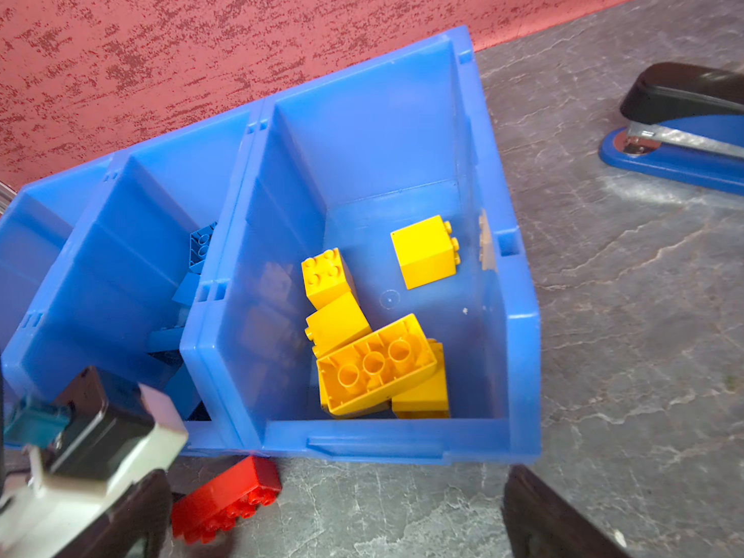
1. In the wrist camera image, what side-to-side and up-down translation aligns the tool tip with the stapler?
About 0.241 metres right and 0.078 metres up.
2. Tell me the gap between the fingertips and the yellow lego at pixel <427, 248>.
I estimate 0.186 metres.
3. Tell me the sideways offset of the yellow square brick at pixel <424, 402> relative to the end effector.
I'd say 0.051 metres right.
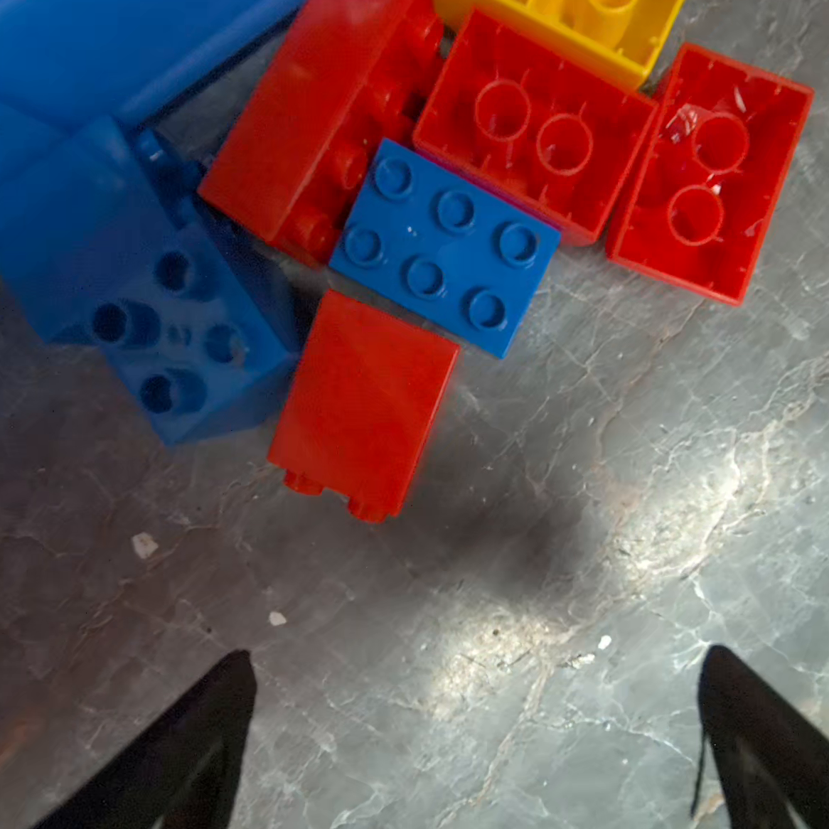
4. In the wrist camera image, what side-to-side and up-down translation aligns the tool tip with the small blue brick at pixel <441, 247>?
About 0.008 metres left and 0.067 metres up.
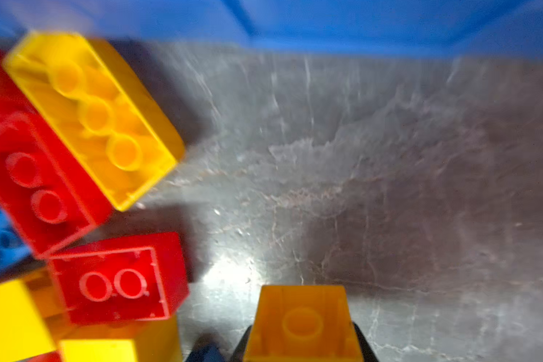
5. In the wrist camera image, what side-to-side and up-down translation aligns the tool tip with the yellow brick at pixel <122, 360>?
About 0.074 metres left and 0.013 metres down.
